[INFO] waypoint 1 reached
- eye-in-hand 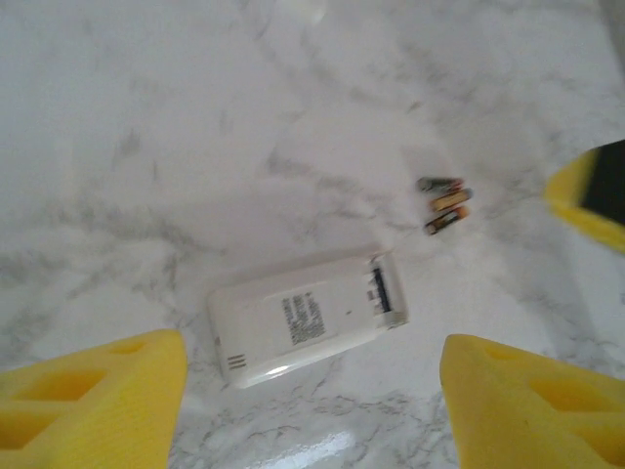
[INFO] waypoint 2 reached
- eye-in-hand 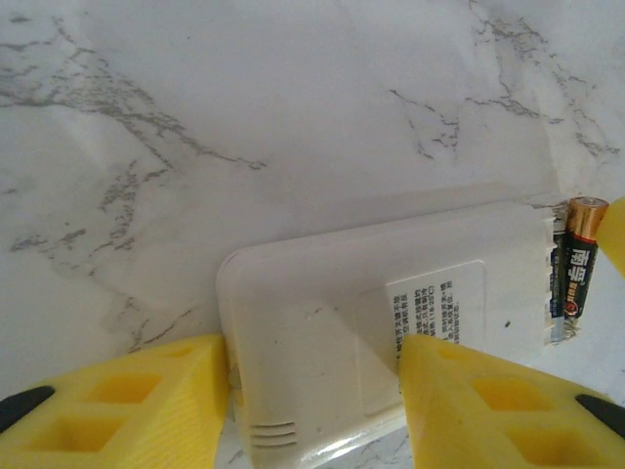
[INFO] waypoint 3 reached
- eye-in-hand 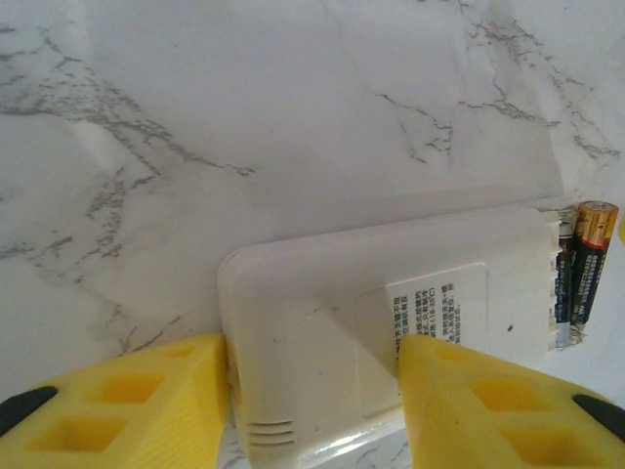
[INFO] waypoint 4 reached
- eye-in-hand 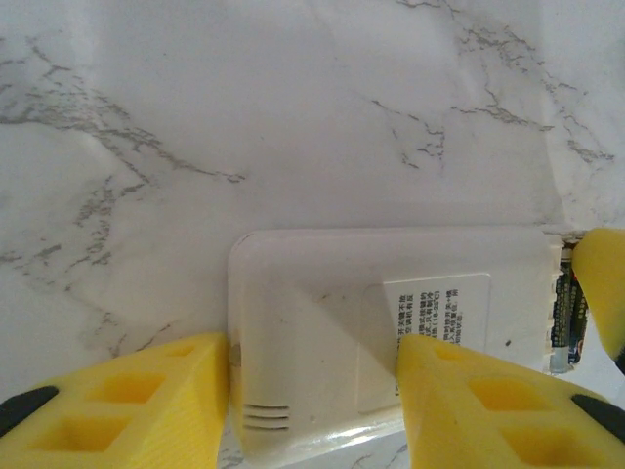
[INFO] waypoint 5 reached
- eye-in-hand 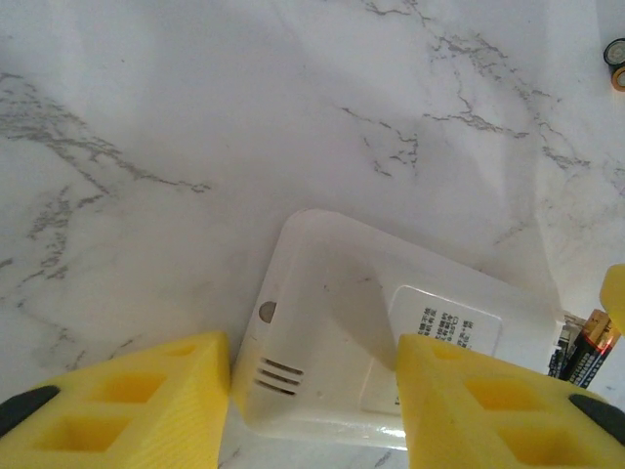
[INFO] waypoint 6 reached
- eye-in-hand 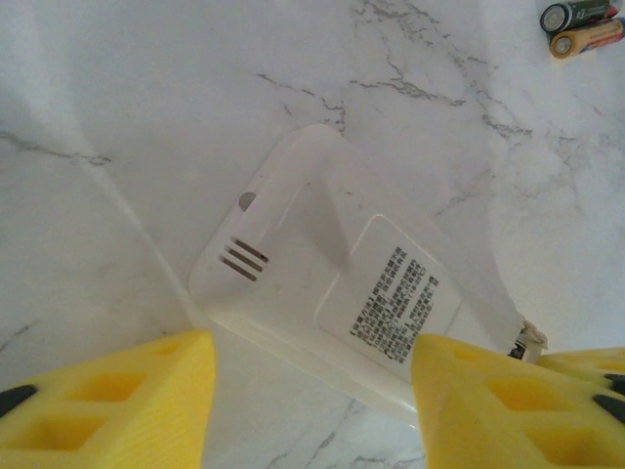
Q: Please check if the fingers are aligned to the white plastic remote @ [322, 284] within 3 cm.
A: Yes
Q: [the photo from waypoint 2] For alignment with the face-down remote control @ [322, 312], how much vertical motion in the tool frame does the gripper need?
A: 1.7 cm up
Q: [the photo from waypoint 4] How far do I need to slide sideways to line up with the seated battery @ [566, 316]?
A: 8.1 cm to the right
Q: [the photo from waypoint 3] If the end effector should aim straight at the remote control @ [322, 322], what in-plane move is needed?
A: 0.2 cm to the right; 1.4 cm up
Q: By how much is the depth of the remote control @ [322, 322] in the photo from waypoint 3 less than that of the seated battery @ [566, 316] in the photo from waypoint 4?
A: 3.9 cm
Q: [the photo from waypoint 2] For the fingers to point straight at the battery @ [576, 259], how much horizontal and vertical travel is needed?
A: 8.3 cm to the right; 0.6 cm up
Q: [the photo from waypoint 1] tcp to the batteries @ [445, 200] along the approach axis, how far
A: 20.8 cm
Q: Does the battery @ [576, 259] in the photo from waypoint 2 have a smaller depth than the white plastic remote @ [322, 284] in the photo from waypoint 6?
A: No
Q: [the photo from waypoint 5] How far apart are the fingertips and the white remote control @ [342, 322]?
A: 1.3 cm
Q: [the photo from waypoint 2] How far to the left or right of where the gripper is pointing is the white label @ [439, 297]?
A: 3.1 cm to the right
